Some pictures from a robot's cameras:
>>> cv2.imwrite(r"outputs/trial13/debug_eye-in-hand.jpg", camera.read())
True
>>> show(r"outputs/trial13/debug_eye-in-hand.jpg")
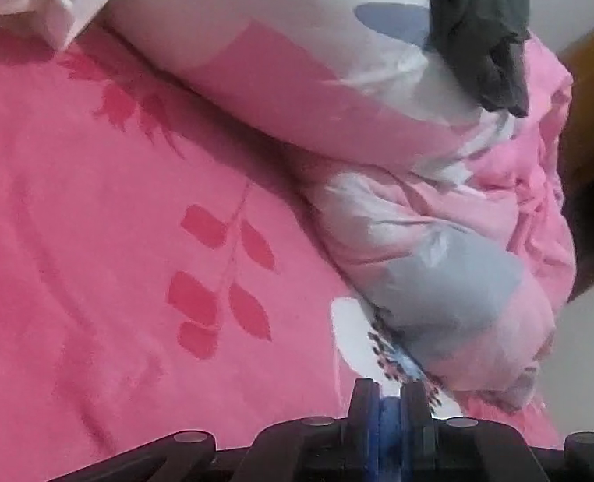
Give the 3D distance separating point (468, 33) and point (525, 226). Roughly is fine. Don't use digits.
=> Sixty-one centimetres.
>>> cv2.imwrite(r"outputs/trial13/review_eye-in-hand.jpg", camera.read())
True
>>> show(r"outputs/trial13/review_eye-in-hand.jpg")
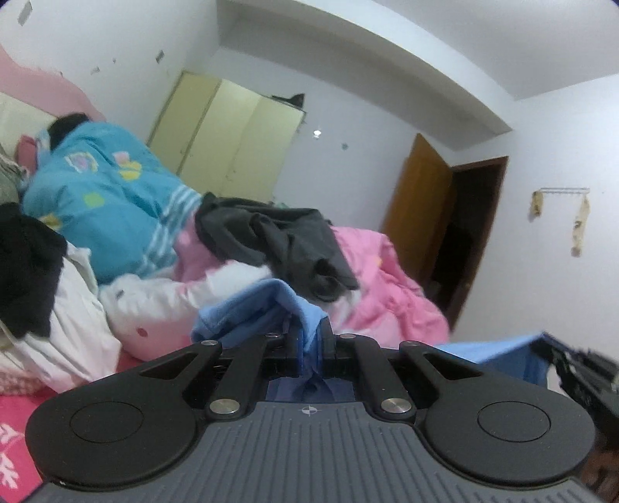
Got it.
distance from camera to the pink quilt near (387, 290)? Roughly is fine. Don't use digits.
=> Eighty-three centimetres.
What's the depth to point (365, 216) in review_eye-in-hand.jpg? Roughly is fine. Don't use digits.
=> Two hundred sixty centimetres.
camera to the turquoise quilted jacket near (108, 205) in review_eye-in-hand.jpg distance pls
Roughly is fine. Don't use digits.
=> Forty-eight centimetres.
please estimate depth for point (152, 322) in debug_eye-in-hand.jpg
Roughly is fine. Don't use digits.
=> Thirty-three centimetres.
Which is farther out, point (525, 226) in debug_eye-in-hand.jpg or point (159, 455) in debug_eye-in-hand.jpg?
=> Point (525, 226) in debug_eye-in-hand.jpg.
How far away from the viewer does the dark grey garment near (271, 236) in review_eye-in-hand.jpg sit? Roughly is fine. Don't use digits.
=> Fifty centimetres.
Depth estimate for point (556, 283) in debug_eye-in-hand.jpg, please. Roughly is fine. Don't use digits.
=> One hundred thirteen centimetres.
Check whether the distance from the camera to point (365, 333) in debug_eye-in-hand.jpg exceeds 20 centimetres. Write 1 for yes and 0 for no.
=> 1
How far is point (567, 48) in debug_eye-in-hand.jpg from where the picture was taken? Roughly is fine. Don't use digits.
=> Two hundred twenty-seven centimetres.
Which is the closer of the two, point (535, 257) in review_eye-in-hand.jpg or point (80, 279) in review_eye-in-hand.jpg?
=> Point (80, 279) in review_eye-in-hand.jpg.
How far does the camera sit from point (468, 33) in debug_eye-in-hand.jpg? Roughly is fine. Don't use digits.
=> Fifty-two centimetres.
